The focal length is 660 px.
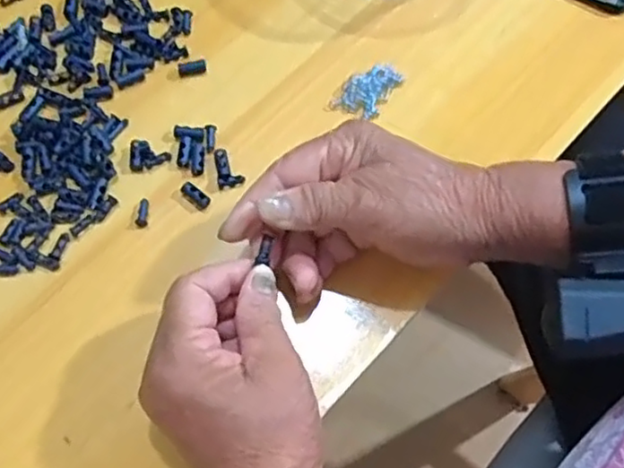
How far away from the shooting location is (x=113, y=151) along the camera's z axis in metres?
0.41

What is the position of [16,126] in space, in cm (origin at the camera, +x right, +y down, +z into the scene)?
(-18.3, -6.6, 40.3)

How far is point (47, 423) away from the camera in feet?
1.13

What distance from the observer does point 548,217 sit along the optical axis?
314 mm

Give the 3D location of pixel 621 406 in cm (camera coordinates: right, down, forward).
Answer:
(16.8, 9.4, 36.2)

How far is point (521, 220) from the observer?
31.7 centimetres

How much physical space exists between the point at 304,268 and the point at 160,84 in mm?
171

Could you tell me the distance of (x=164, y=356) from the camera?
29.7 centimetres

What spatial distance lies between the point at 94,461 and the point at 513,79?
1.126ft

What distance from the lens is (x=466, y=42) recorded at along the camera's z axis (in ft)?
1.47

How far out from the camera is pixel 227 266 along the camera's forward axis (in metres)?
0.33

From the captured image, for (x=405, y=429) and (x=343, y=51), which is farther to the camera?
(x=405, y=429)

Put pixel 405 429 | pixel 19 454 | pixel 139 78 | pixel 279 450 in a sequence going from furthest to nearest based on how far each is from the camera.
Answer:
pixel 405 429
pixel 139 78
pixel 19 454
pixel 279 450

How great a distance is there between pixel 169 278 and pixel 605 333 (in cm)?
22.9

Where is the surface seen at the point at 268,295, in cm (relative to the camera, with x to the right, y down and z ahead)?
(-2.2, 3.0, 32.4)

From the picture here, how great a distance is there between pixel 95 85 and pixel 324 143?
17.6cm

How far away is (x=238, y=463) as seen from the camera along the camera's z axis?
0.28 meters

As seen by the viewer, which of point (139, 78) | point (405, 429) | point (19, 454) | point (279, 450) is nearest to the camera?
point (279, 450)

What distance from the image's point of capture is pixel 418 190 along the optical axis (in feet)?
1.05

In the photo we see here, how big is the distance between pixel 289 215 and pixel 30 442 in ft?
0.59

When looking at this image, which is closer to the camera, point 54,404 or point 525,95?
point 54,404

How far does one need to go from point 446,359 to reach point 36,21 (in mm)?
629

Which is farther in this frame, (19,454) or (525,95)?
(525,95)
